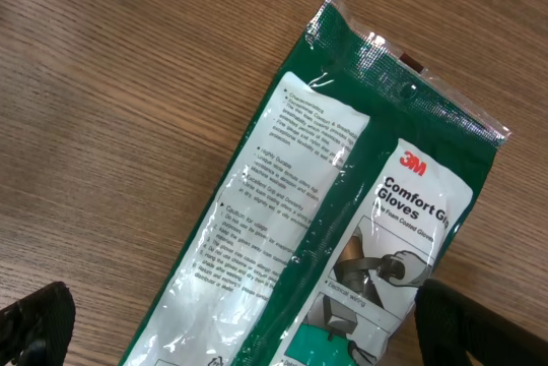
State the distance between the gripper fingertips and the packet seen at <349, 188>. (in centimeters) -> My estimate: 10.2 centimeters.
